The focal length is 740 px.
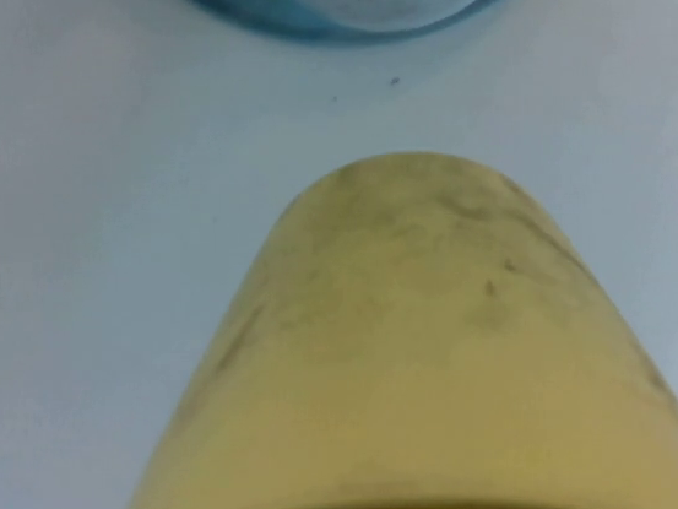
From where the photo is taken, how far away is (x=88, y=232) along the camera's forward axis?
0.334m

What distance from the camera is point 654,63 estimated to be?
26.6 centimetres

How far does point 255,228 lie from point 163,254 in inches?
1.86

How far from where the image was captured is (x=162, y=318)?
34.2 centimetres

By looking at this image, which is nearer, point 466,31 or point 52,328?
point 466,31

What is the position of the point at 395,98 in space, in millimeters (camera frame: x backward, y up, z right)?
(-283, 59, 21)

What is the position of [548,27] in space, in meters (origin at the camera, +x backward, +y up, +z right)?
(-0.268, 0.081, 0.074)

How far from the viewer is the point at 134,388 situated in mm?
357

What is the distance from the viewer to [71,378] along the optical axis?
1.182 feet

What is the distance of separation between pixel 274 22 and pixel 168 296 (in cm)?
13.2

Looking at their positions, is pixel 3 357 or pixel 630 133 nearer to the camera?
pixel 630 133

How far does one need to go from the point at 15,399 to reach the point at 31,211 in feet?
0.329

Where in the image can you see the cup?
(426,351)

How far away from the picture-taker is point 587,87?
0.891ft

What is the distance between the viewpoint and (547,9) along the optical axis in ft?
0.873

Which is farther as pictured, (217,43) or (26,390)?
(26,390)

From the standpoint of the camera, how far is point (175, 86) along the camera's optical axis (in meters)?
0.301

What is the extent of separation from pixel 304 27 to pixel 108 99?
91mm
